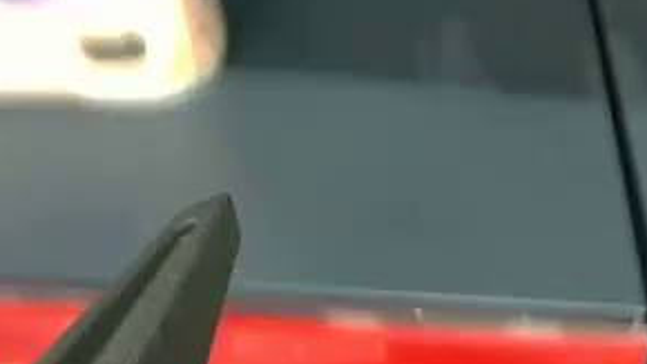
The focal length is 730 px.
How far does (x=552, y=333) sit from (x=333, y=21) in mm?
218

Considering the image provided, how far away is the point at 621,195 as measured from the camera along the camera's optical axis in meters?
0.305

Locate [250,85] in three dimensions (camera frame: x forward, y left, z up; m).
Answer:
(0.368, 0.033, 0.045)

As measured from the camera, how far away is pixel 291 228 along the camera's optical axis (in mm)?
301

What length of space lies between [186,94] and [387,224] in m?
0.122

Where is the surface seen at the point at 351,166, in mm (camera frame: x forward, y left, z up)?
(325, -13, 6)

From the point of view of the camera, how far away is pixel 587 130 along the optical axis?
0.335 meters

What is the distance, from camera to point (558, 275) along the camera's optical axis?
0.276m

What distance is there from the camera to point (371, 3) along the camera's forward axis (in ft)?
1.370

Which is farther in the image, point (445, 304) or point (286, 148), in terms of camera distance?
point (286, 148)

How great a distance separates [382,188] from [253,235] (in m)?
0.057

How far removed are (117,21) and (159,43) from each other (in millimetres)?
19

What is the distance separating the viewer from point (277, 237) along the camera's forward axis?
0.297 meters

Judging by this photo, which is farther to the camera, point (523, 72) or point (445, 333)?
point (523, 72)

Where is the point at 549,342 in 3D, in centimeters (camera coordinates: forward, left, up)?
(25.8, -8.3, -5.9)

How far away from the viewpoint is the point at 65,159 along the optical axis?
0.337 meters

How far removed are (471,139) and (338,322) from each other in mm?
114

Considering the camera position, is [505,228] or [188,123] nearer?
[505,228]

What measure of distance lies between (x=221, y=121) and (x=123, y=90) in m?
0.045

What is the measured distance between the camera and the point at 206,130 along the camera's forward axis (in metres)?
0.346

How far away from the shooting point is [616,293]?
268mm
